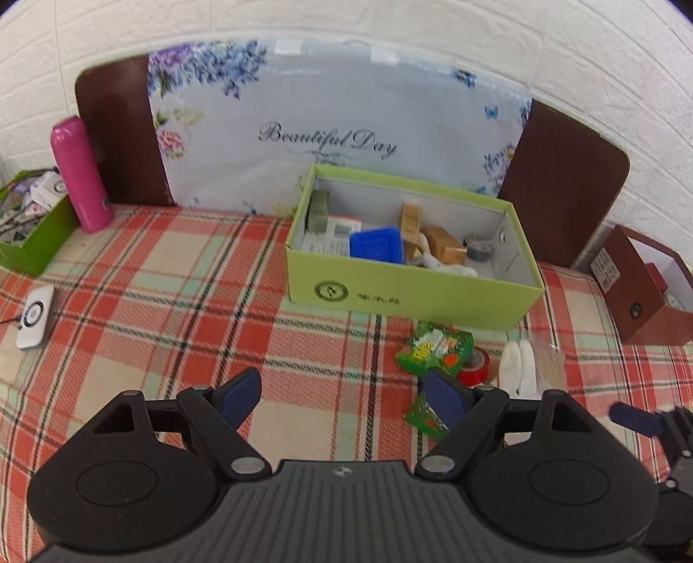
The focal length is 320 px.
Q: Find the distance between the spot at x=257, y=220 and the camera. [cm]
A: 44.6
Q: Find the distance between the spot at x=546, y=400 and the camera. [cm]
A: 8.0
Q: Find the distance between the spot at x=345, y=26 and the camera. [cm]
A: 26.7
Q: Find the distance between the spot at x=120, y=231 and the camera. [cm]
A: 40.6
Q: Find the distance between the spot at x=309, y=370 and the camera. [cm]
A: 31.6
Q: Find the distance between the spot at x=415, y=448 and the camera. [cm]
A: 27.6
